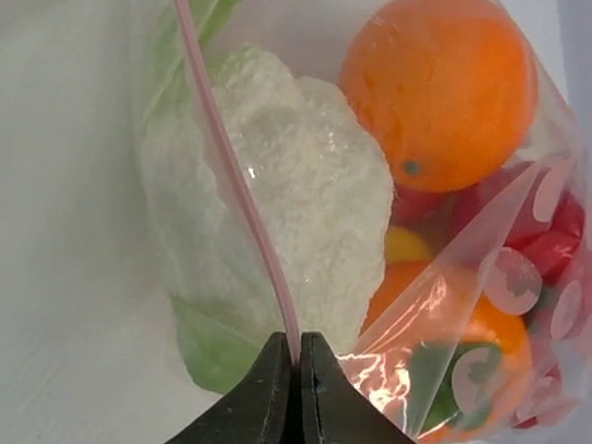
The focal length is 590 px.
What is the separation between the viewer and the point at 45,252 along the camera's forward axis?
0.212 metres

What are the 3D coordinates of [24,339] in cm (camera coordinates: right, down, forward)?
(-9.7, 4.2, 21.1)

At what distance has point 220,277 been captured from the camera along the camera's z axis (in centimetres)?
16.5

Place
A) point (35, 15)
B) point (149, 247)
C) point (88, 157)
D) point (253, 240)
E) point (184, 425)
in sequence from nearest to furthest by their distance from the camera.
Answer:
point (253, 240)
point (35, 15)
point (88, 157)
point (149, 247)
point (184, 425)

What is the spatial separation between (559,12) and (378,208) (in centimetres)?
47.5

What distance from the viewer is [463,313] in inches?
9.33

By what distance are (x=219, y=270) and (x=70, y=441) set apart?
121 millimetres

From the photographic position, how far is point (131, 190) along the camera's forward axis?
23.5cm

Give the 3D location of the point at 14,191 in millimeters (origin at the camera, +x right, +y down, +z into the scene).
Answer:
(-95, -10, 201)

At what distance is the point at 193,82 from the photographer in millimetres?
166

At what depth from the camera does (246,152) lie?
0.163m

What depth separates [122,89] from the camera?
226 millimetres

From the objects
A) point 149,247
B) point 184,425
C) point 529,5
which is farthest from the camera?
point 529,5

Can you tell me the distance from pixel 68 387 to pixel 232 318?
102 millimetres

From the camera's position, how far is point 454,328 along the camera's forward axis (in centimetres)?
23.4

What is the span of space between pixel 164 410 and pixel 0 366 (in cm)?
8.2

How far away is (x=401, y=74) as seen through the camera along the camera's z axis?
21.4 cm

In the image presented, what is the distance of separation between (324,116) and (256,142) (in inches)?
1.03

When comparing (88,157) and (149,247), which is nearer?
(88,157)

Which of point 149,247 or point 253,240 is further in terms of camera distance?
point 149,247

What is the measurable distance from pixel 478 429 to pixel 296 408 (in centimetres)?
18.7

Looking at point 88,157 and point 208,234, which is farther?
point 88,157

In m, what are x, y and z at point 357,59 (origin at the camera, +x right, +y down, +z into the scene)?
(0.024, -0.062, 0.229)
